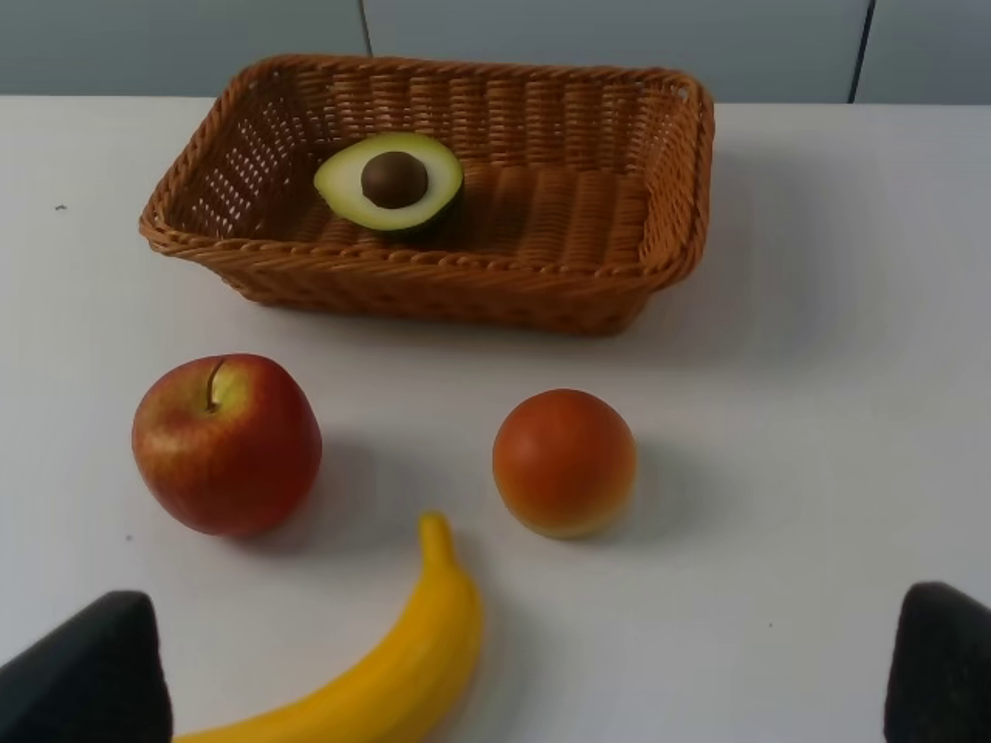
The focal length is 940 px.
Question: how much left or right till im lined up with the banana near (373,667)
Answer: 4.4 cm to the left

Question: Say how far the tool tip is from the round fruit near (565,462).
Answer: ~28.4 cm

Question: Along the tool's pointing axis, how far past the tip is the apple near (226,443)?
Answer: ~25.7 cm

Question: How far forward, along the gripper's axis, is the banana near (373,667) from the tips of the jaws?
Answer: ~19.0 cm

